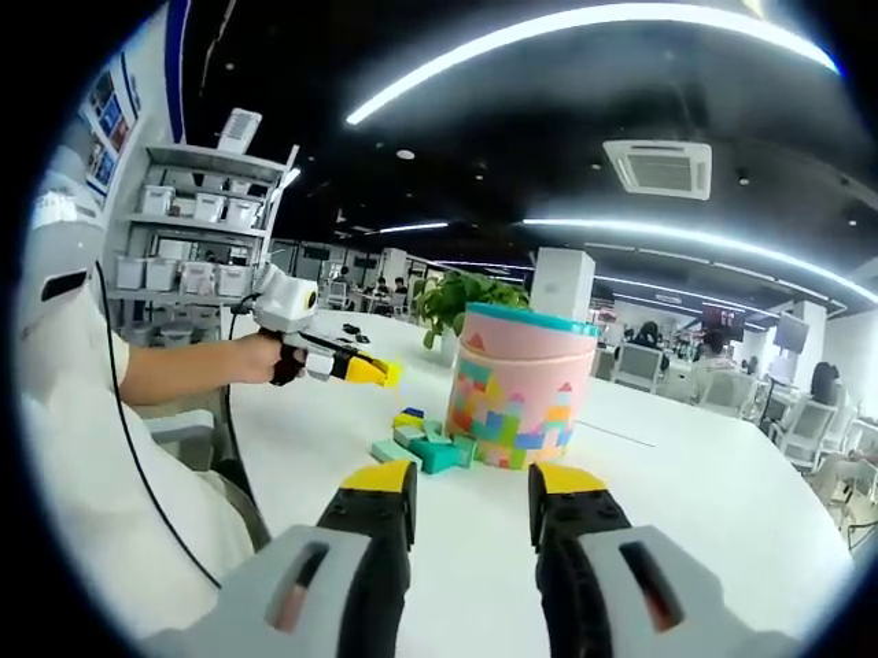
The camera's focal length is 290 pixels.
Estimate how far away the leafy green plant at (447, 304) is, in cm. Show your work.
Actual size ≈ 27.6 cm
Opposite edges: (418, 317), (502, 281)
Size in the image = √((502 - 418)² + (317 - 281)²) = 91 px
Depth = focal length × actual size / size in the image = 290 × 27.6 / 91 = 88.0 cm
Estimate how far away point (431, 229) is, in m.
5.517
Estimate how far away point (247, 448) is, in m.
0.243
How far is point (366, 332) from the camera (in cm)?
120.3
